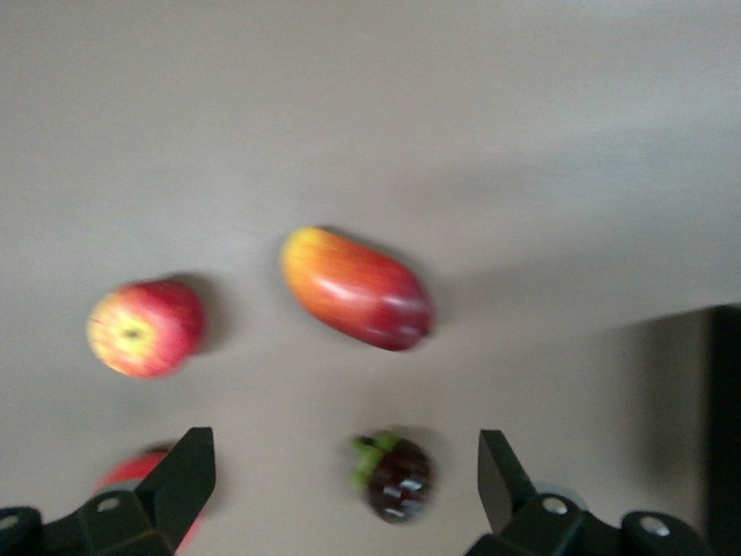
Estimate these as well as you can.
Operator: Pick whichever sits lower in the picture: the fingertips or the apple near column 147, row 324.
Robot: the fingertips
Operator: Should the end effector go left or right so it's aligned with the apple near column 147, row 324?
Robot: left
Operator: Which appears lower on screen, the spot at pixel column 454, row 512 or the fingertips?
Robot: the spot at pixel column 454, row 512
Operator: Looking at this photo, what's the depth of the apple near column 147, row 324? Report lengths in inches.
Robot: 11.9
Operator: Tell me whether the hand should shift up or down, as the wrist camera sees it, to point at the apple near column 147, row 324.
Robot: up
